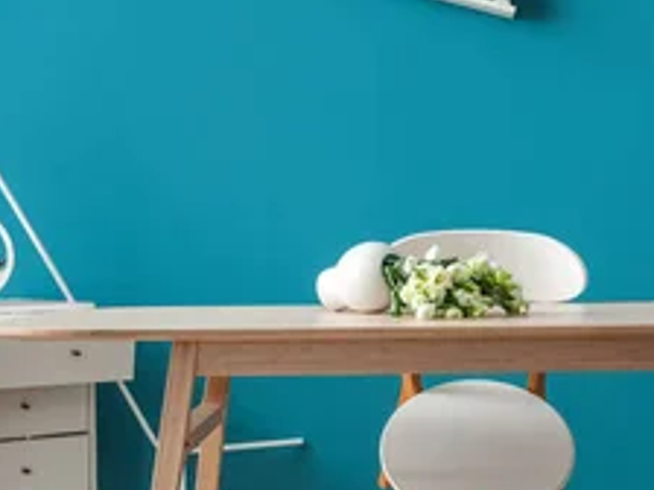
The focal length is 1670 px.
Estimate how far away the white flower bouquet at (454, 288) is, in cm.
244.9
